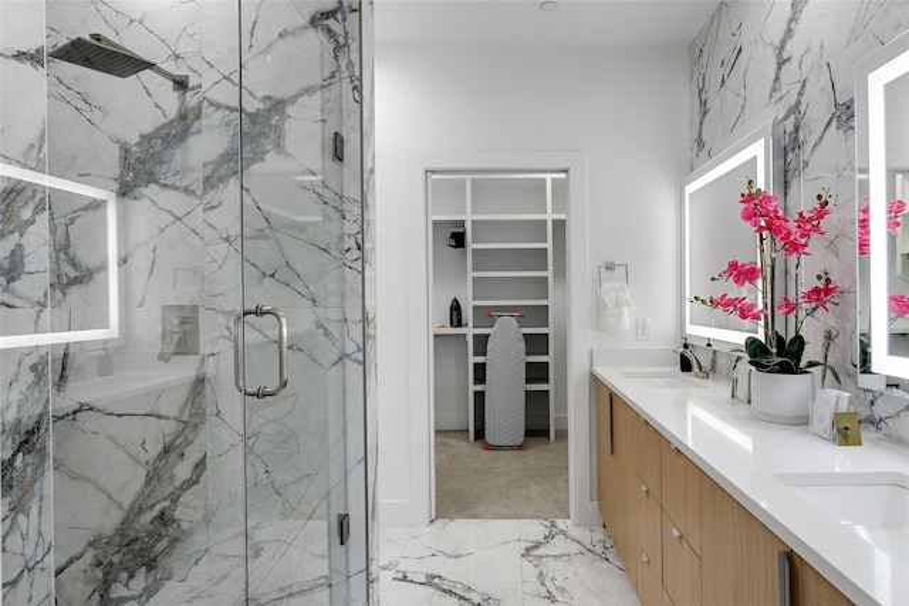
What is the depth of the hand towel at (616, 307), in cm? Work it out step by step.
Endpoints: (614, 283), (614, 331)
Physical size ≈ 25.7 cm
Size in the image = 331 − 283 = 48 px
Focal length ≈ 500 px
Depth = focal length × physical size / size in the image = 500 × 25.7 / 48 = 267.7 cm
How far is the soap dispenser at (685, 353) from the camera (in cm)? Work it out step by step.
Endpoints: (684, 337), (686, 372)
Physical size ≈ 18.1 cm
Size in the image = √((686 − 684)² + (372 − 337)²) = 35 px
Depth = focal length × physical size / size in the image = 500 × 18.1 / 35 = 258.6 cm
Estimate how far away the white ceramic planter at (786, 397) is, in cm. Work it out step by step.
Endpoints: (750, 396), (814, 396)
Physical size ≈ 19.1 cm
Size in the image = 814 − 750 = 64 px
Depth = focal length × physical size / size in the image = 500 × 19.1 / 64 = 149.2 cm
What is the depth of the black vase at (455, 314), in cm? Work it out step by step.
Endpoints: (454, 296), (456, 328)
Physical size ≈ 27.1 cm
Size in the image = √((456 − 454)² + (328 − 296)²) = 32 px
Depth = focal length × physical size / size in the image = 500 × 27.1 / 32 = 423.4 cm
